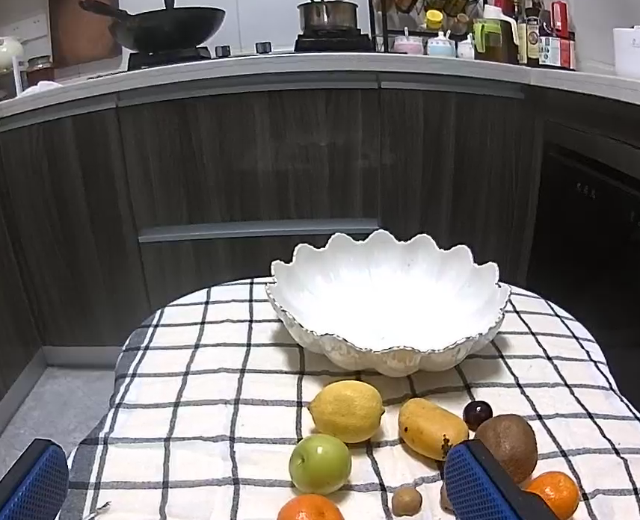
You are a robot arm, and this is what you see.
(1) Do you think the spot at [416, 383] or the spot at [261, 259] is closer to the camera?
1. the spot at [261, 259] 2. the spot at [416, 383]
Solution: 2.
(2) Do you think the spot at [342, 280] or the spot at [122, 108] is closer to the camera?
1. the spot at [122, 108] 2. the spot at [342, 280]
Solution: 2.
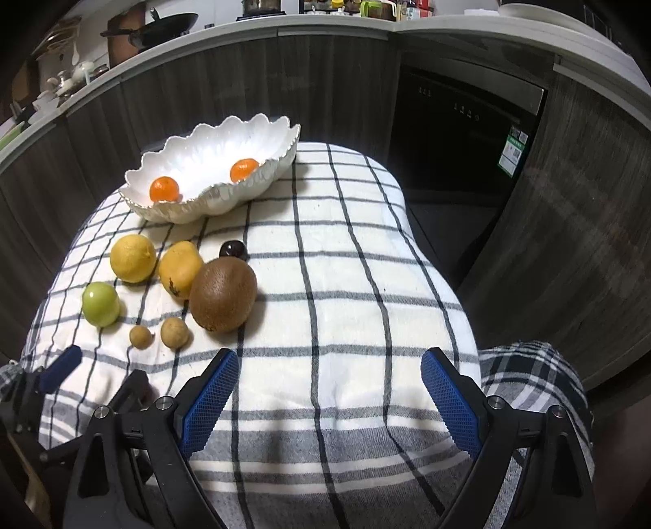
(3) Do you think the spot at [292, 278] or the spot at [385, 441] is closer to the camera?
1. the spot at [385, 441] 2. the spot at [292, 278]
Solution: 1.
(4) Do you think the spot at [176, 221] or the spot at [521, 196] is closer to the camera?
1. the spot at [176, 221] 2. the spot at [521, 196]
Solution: 1.
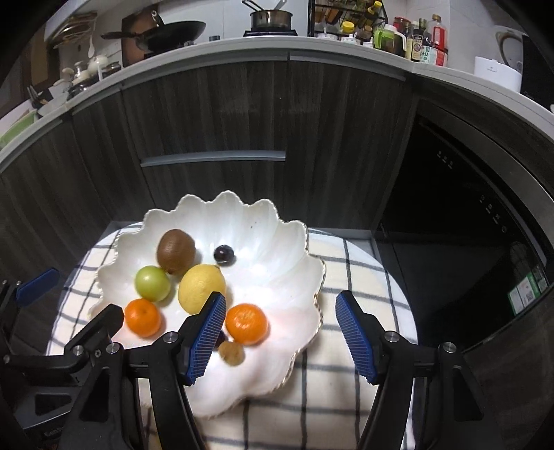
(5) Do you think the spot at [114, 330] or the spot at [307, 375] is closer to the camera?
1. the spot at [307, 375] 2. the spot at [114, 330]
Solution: 2.
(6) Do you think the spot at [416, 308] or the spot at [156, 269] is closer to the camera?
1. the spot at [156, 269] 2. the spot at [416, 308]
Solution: 1.
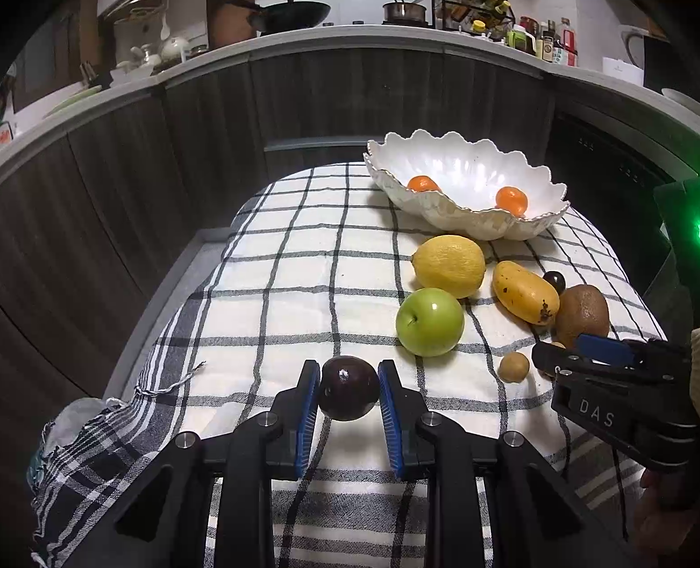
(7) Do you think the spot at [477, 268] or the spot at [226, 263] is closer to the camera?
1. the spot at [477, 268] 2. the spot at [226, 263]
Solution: 1.
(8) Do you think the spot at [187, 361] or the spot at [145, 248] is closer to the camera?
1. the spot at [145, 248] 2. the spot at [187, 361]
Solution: 2.
